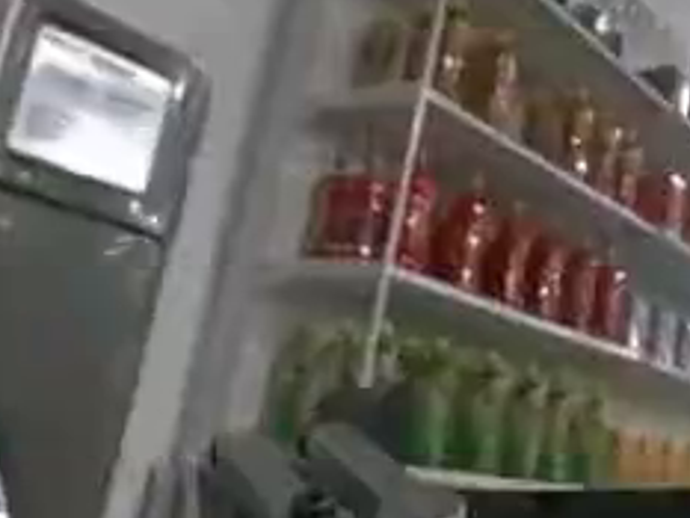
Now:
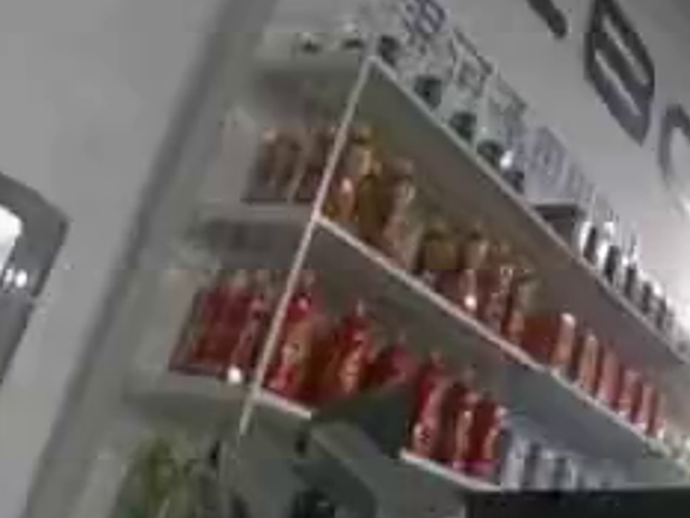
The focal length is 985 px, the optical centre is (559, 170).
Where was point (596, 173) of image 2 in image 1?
[688, 35]
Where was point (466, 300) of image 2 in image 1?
[578, 167]
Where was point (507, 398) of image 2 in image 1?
[625, 262]
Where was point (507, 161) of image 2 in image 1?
[603, 25]
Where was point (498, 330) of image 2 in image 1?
[612, 195]
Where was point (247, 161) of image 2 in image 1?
[348, 45]
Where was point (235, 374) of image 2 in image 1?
[367, 252]
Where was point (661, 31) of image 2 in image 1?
out of view
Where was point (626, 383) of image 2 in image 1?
out of view
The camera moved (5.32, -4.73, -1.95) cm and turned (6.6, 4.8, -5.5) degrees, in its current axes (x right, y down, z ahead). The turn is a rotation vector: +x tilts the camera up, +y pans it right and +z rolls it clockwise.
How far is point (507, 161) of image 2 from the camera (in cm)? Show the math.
Same point in image 1: (603, 25)
Lens distortion: small
Corrected for the turn = (603, 25) rotated by (-6.6, -4.8, 5.5) degrees = (529, 140)
Disparity in x = 529 - 507 = 22 px
Pixels from centre = 529 - 559 = -30 px
Depth = (focal length · move right - pixels from centre · move ahead) / disparity = (985 · 5.32 - (-30) · (-1.95)) / 22 = (5240.2 - 58.5) / 22 = 5181.7 / 22 = 235.5 cm
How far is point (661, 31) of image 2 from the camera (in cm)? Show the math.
Same point in image 1: out of view, so can't triangulate
Estimated depth ≈ 434.5 cm
